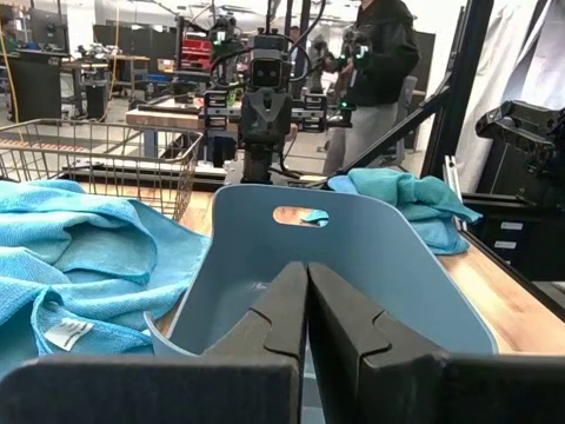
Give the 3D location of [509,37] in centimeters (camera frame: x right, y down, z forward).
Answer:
(191.8, -148.1, 324.8)

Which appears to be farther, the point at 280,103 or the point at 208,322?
the point at 280,103

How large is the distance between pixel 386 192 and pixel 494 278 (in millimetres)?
197

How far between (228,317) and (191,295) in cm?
10.8

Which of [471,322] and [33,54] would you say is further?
[33,54]

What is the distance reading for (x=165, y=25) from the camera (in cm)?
490.9

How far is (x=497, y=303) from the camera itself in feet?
1.56

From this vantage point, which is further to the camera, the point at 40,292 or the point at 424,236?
the point at 424,236

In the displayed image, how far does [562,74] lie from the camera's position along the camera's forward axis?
8.195 ft

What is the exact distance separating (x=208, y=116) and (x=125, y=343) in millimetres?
385

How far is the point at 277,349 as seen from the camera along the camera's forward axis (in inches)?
2.37

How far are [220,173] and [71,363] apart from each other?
0.81 metres

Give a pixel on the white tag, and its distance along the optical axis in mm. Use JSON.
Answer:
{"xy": [68, 333], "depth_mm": 272}

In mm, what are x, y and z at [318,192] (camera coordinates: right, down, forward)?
(39, -21, 419)

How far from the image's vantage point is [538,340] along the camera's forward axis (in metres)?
0.41

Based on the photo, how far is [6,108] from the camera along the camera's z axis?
500.9 centimetres

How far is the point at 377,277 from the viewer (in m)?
0.40

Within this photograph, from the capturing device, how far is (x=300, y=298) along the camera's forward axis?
0.08m
